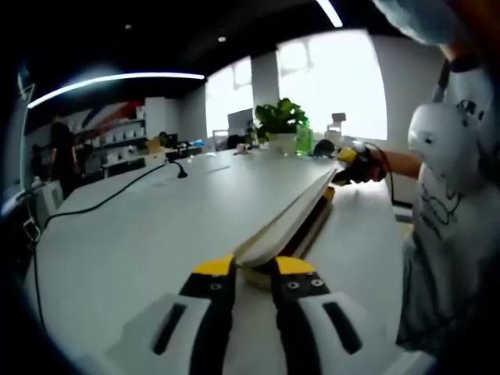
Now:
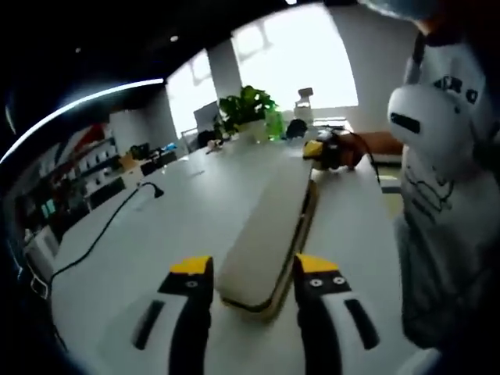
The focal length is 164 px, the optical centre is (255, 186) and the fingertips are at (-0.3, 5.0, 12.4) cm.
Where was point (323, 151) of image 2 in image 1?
[354, 161]
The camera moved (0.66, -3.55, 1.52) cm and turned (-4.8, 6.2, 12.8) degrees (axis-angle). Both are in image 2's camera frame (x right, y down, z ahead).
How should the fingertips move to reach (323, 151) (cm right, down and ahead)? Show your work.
Match in image 1: (354, 161)
Lens distortion: too large to triangulate
Estimated depth ≈ 29.7 cm
Right of the camera ≈ 13.3 cm
Down from the camera ≈ -6.8 cm
From the fingertips = (right, down, depth) - fingertips = (13.3, -6.8, 29.7) - (-0.3, 5.0, 12.4) = (13.6, -11.8, 17.3) cm
Is that point where the fingertips would close? no
